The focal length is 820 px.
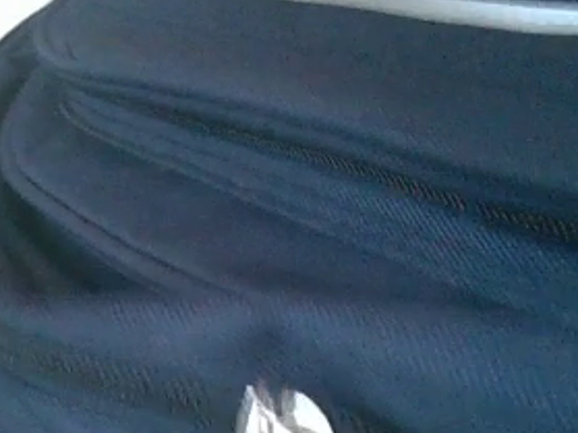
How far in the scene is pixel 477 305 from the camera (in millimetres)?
151

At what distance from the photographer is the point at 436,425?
13.7cm

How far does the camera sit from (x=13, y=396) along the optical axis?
0.16 meters

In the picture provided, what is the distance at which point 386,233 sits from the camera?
16.7 cm

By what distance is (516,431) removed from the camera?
0.14 meters

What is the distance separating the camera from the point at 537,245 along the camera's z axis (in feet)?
0.51
